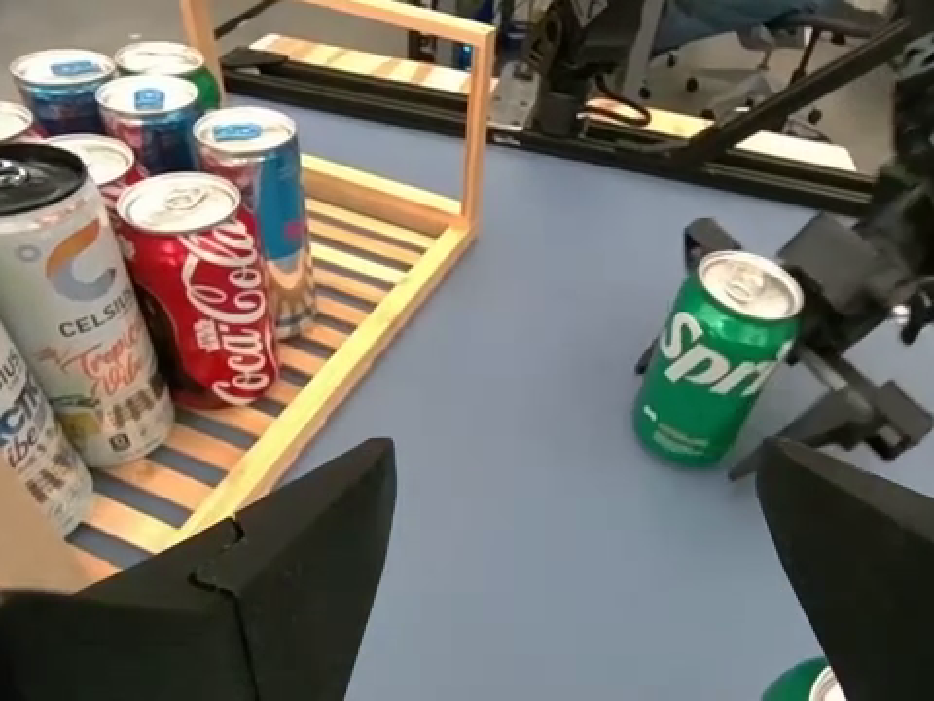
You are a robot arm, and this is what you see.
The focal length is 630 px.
Which arrow key, right or left, moves a cursor on this image from the Coke can at <195, 256> toward the green can at <732, 330>?
right

If the Coke can at <195, 256> were nudged slightly to the left in the image, would the gap between it and the green can at <732, 330> in the photo shrink?
no

Where should a text box go to avoid covering the blue-tabbed can at <148, 104>, right or left?
right

